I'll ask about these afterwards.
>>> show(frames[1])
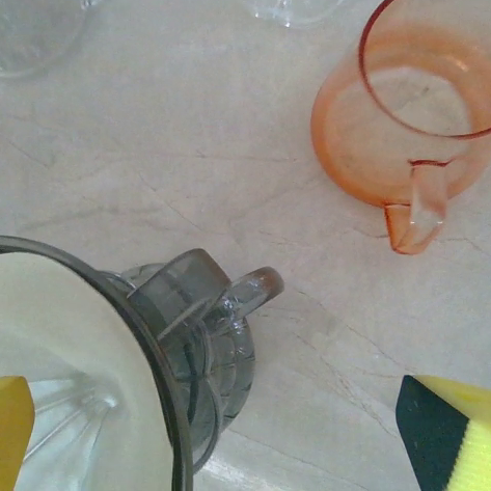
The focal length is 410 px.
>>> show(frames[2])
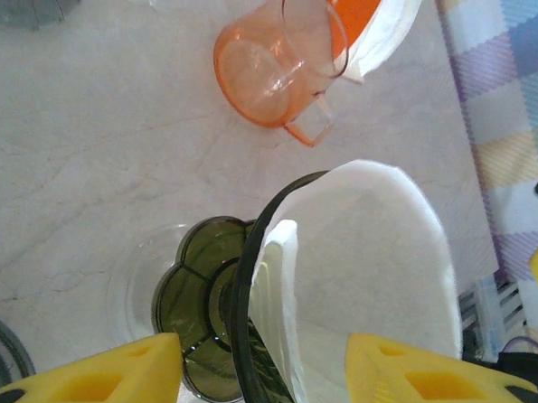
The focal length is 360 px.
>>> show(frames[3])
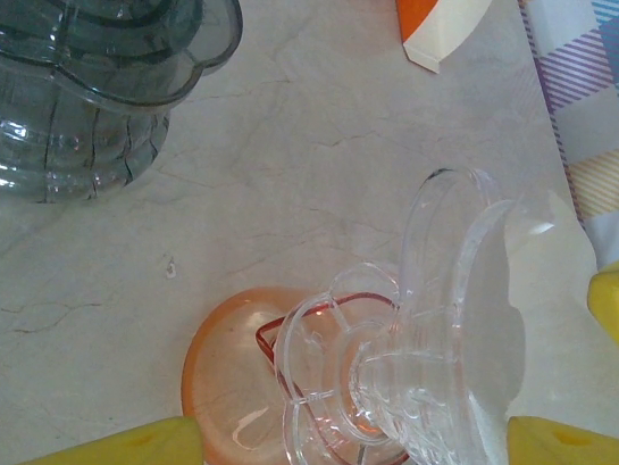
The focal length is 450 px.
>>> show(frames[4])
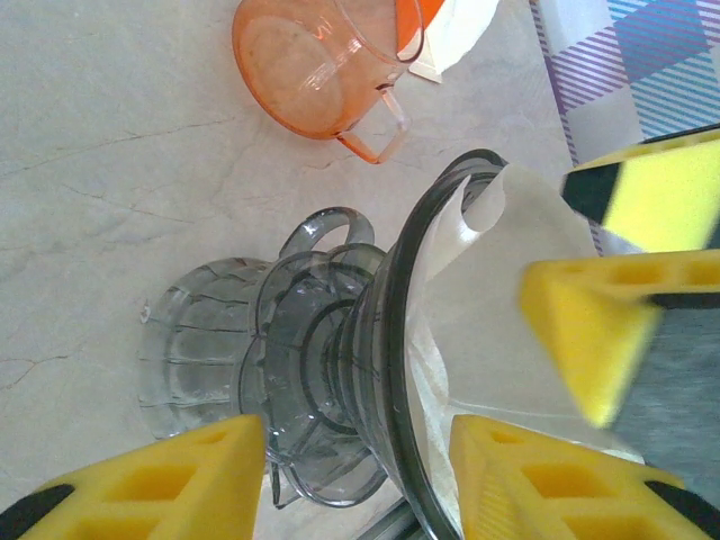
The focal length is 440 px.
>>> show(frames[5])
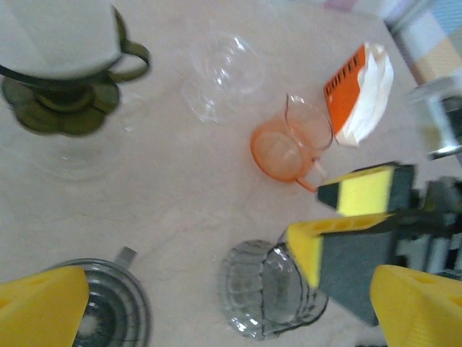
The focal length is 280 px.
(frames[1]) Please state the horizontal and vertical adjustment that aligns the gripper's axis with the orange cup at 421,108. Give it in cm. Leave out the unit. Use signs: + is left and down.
[-13.1, -3.6]
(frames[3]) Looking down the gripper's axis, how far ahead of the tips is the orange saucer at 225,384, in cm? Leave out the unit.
11.4
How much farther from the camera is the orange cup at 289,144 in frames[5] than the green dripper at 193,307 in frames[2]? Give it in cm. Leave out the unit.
29.4
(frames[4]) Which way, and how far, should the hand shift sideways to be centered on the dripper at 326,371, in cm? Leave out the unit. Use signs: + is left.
1.0
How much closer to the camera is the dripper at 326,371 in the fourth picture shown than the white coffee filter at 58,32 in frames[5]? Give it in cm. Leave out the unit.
4.5
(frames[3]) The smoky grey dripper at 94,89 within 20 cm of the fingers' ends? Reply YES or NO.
YES
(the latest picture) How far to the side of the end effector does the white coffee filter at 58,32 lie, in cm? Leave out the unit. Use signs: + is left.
11.8
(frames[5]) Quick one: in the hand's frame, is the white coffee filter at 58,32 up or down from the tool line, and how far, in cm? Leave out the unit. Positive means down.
-7.5
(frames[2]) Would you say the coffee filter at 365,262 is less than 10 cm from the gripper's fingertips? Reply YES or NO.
YES
